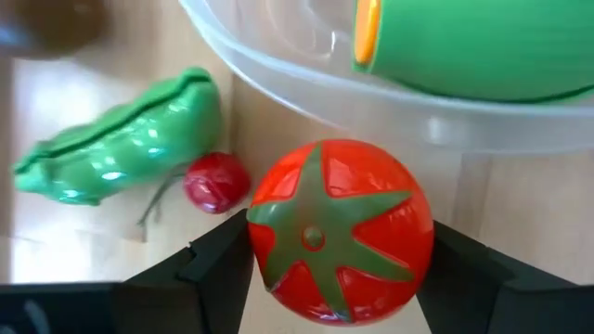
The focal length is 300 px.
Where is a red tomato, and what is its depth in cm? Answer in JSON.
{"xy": [341, 222], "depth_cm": 7.3}
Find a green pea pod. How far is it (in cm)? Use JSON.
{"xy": [108, 154], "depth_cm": 11.0}
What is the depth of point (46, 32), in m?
0.11
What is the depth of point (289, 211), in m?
0.08
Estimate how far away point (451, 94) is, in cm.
8.3
